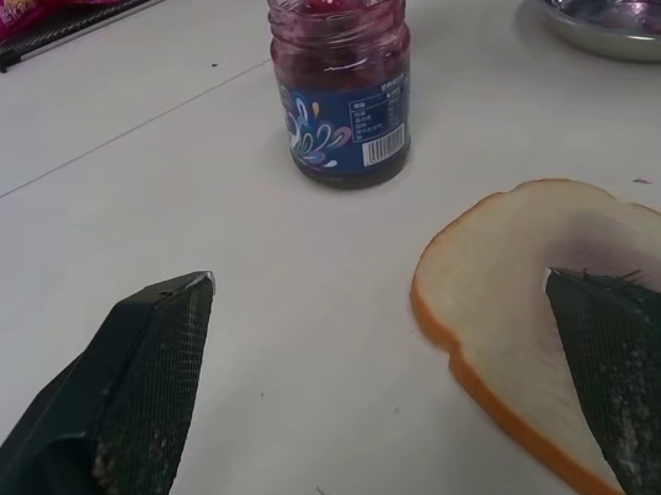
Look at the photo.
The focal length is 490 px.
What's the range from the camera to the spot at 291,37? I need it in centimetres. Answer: Approximately 17.8 centimetres
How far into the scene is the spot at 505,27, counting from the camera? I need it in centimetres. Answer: Approximately 30.9 centimetres
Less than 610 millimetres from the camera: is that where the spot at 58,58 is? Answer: Yes
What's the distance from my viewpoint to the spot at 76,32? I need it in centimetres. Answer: Approximately 37.4 centimetres
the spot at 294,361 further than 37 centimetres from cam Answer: No
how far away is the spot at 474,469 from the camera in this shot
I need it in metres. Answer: Approximately 0.137 metres
